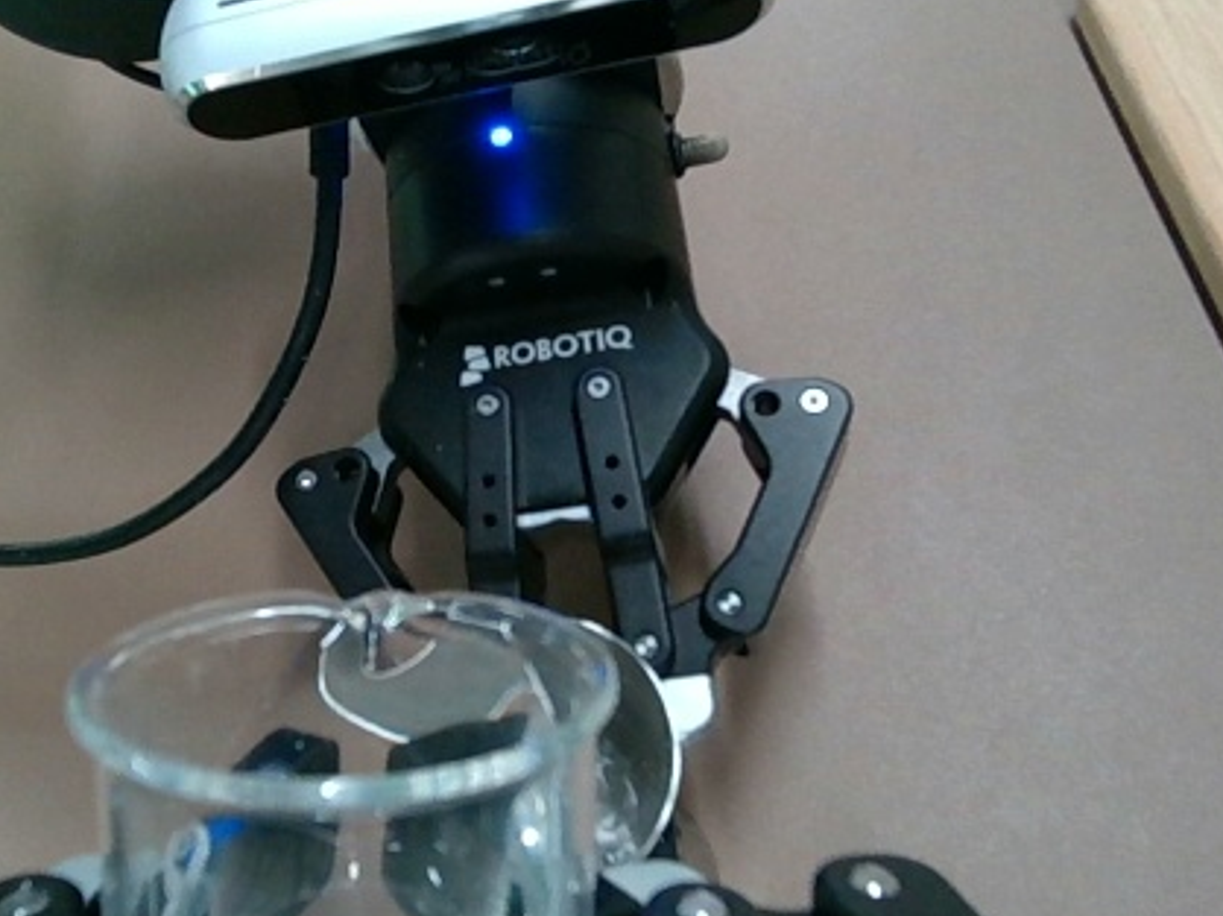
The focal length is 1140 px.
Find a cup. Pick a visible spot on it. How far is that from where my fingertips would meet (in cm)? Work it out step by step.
Where the fingertips would meet: pixel (397, 803), depth ~ 16.4 cm
Cup: pixel (352, 782), depth ~ 10.4 cm
Ahead = object depth - fingertip depth = 10.4 - 16.4 = -6.0 cm
Right of the fingertips ~ 0.0 cm
Down from the fingertips ~ -2.4 cm
Distance = sqrt(ahead**2 + right**2 + down**2) = sqrt((-6.0)**2 + 0.0**2 + (-2.4)**2) = 6.5 cm
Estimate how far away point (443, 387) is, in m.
0.251
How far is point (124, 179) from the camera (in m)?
0.468
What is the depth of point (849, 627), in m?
0.293
